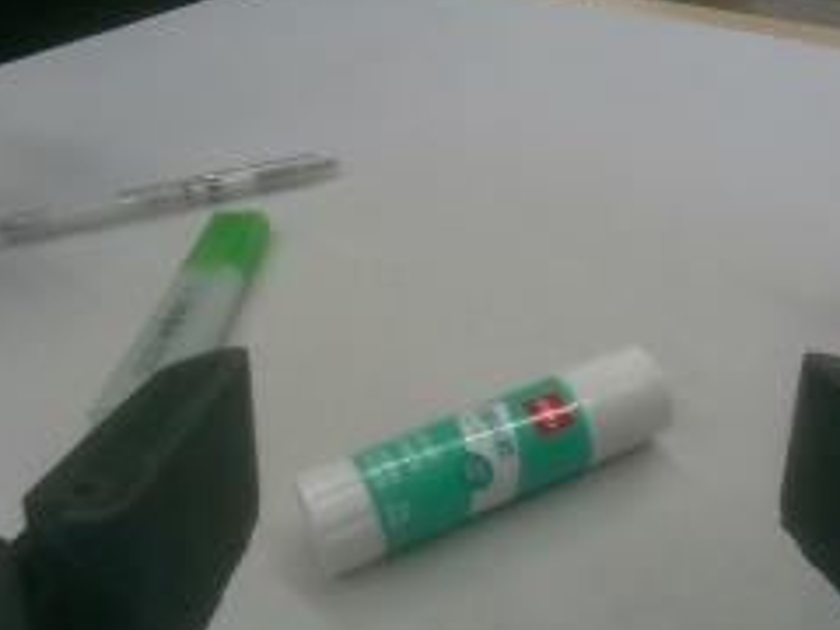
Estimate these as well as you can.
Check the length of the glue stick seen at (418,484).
Maybe 9.6 cm.
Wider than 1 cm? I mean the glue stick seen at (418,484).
yes
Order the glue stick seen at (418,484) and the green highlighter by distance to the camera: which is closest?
The nearer one is the glue stick.
